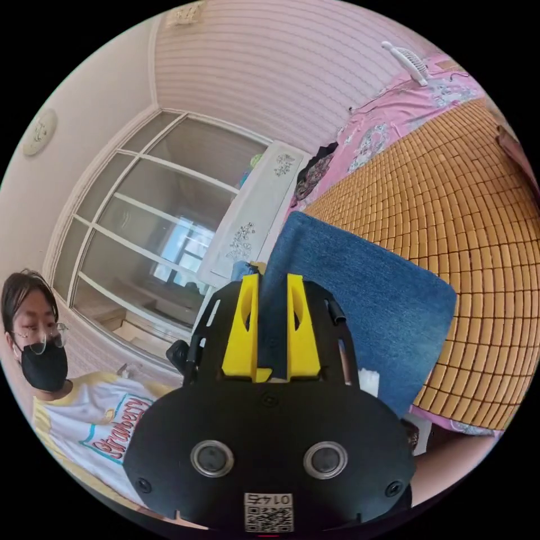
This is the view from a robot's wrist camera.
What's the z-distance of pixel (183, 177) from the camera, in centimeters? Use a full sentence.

Pixel (183, 177) has a depth from the camera of 142.4 cm.

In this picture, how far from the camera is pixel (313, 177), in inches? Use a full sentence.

Along the camera's viewing axis, pixel (313, 177) is 45.7 in out.

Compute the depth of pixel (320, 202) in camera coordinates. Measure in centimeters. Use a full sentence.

Looking through the camera, pixel (320, 202) is about 91.8 cm away.

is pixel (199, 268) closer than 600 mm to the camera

no

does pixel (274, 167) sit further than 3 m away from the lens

no

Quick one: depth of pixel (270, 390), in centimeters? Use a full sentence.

From the lens, pixel (270, 390) is about 4.6 cm away.

